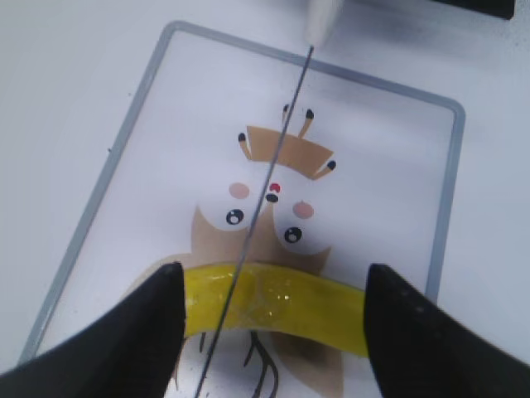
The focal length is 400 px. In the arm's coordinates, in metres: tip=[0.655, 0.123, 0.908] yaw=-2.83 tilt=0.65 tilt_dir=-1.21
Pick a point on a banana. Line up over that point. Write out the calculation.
Banana: pixel (275, 298)
Going straight down, the gripper lands at: (277, 302)
Error right in the image: about -0.002 m
Error up in the image: about 0.002 m
Image right, in the arm's axes = (cos(yaw), sin(yaw)) = (cos(-2.83), sin(-2.83)) = (-0.952, -0.307)
Image up, in the arm's axes = (-sin(yaw), cos(yaw)) = (0.307, -0.952)
Move = error right * image right + error up * image up = -0.002 * (-0.952, -0.307) + 0.002 * (0.307, -0.952) = (0.003, -0.001) m
Target = tip + move = (0.655, 0.123) + (0.003, -0.001) = (0.658, 0.122) m
Distance to move = sqrt(0.003^2 + (-0.001)^2) = 0.003 m
Lined up to begin with (within 0.02 m)? 0.003 < 0.02, so yes
